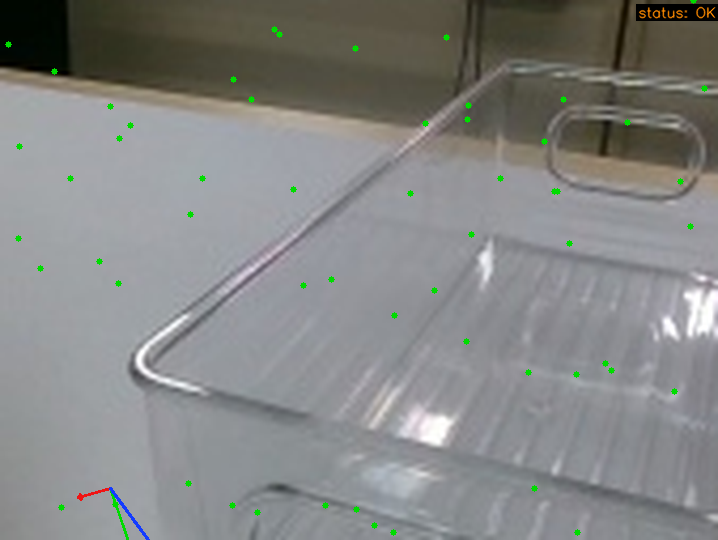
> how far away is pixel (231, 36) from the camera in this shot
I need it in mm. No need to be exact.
1707 mm
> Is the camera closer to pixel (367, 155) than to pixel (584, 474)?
No
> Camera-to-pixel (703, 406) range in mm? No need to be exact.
278 mm
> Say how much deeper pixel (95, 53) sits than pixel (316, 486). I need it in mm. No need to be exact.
1677 mm
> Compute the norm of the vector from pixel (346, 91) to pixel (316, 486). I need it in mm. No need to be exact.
1577 mm
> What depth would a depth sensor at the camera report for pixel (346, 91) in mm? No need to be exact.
1678 mm
